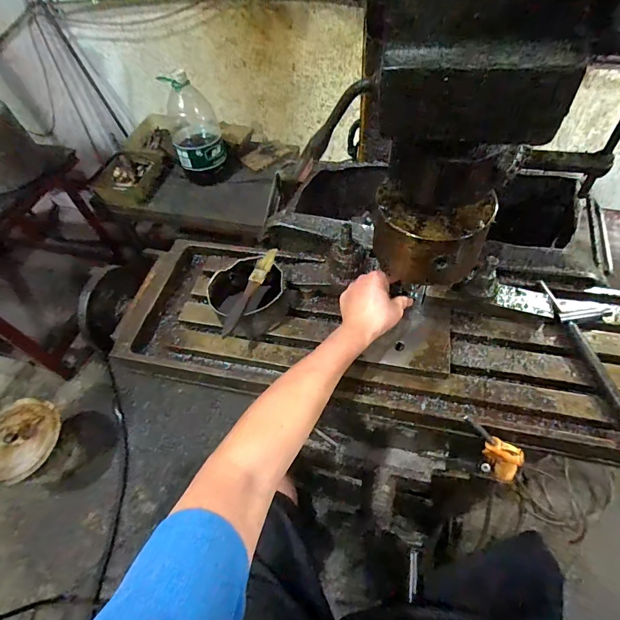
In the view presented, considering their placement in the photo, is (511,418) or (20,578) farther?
(20,578)

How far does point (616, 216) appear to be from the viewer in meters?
1.636

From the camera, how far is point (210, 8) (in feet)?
4.573

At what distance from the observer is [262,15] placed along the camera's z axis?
4.373 ft

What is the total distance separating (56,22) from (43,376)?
1.465 meters

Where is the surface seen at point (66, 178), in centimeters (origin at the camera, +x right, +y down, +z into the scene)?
(-92.8, -50.3, 143.9)

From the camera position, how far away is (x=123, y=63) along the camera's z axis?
1.653 meters

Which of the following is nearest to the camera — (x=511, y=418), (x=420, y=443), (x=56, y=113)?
(x=511, y=418)

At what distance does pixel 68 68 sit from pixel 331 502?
6.934 feet

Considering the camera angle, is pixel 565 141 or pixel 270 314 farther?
pixel 565 141

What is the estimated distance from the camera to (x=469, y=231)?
0.374 m

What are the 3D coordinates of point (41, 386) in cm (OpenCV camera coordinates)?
(-107.7, 30.6, 151.2)

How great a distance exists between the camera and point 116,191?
4.712 ft

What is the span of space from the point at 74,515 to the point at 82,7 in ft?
6.151

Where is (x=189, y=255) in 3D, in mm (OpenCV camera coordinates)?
(-216, -98, 678)

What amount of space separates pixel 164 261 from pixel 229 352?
234 millimetres

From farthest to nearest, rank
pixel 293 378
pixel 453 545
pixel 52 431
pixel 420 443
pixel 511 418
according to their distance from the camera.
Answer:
pixel 52 431 > pixel 453 545 > pixel 420 443 > pixel 511 418 > pixel 293 378

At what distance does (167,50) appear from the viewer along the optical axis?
62.59 inches

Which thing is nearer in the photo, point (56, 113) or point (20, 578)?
point (20, 578)

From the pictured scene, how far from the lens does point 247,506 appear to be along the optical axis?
30.1 centimetres

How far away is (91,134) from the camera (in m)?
1.911

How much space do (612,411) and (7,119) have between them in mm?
1625

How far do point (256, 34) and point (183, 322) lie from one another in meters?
1.312
